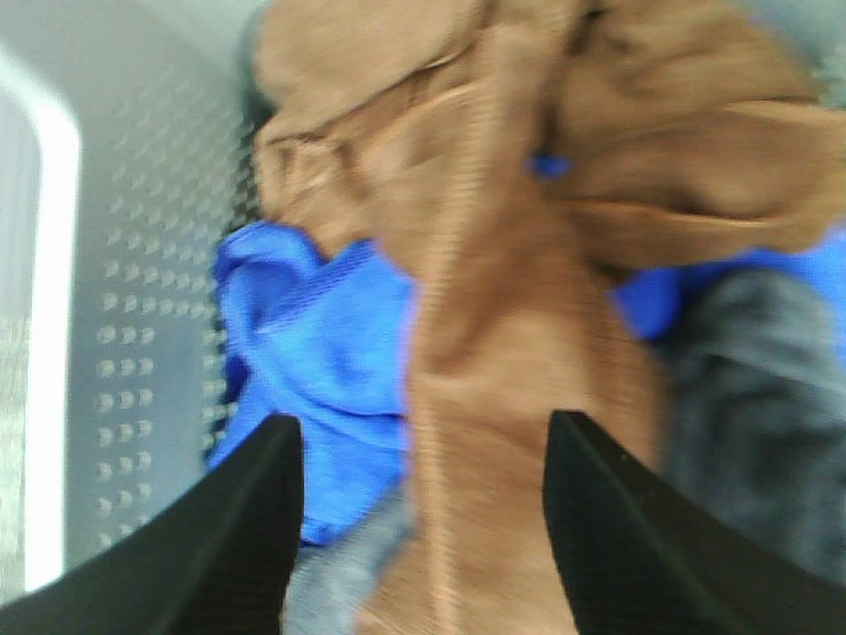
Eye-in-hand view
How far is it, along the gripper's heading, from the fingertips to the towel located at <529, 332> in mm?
I'd say 78 millimeters.

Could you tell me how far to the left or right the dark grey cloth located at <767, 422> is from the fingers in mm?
Roughly 121 millimeters right for the dark grey cloth located at <767, 422>.

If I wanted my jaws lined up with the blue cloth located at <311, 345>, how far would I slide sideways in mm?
Something like 39 millimeters left.

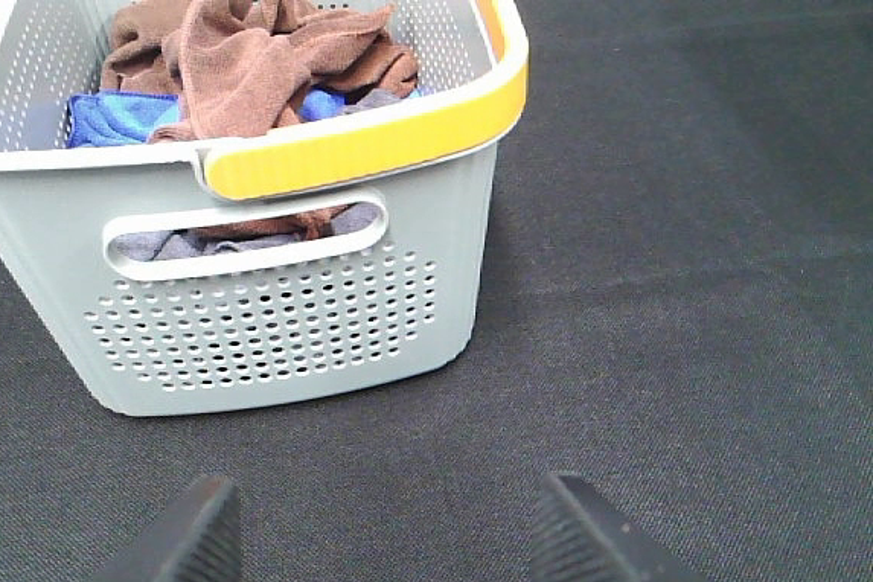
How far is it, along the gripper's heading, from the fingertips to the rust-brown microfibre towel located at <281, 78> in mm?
I'd say 358 millimeters.

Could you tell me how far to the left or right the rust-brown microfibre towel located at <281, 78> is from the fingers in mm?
Roughly 54 millimeters left for the rust-brown microfibre towel located at <281, 78>.

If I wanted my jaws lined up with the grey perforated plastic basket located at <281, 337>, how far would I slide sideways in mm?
Something like 48 millimeters left.

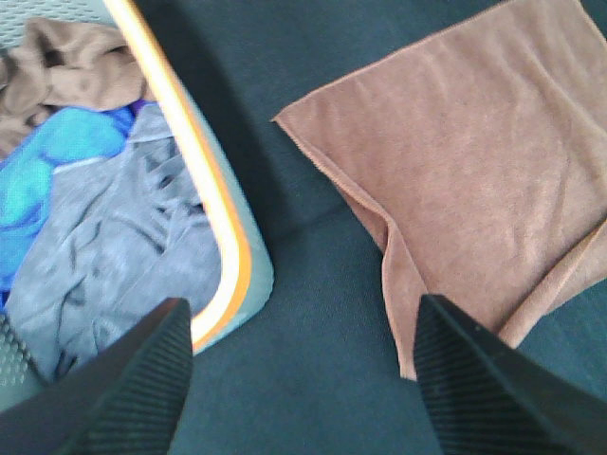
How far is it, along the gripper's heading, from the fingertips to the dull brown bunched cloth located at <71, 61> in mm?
I'd say 377 millimeters.

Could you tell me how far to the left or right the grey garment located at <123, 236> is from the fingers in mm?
Roughly 146 millimeters left for the grey garment located at <123, 236>.

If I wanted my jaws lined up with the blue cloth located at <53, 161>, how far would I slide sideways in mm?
Something like 223 millimeters left.

